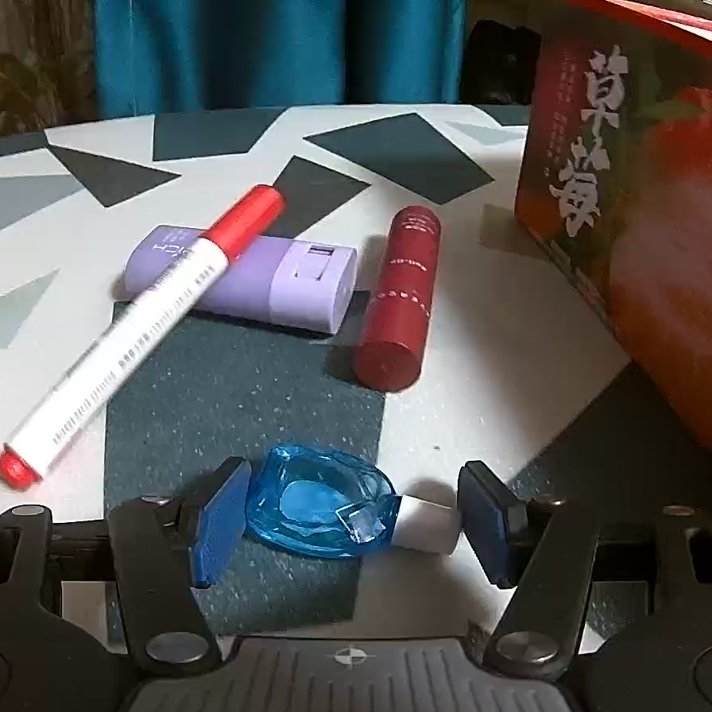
Q: Trimming the image from the bottom edge upward, which of the blue correction tape or the red tube stays visible longer?
(A) the blue correction tape
(B) the red tube
A: B
Q: If this photo were flipped upside down, would the red tube appear below the blue correction tape?
(A) no
(B) yes
A: B
